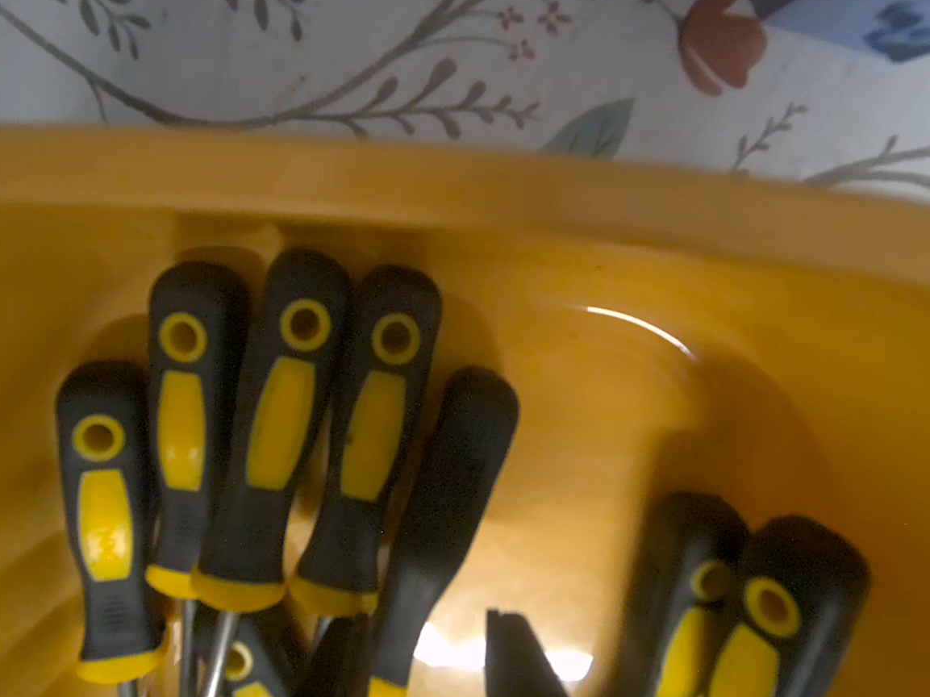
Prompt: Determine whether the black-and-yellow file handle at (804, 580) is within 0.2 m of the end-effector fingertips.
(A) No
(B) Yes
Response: (B)

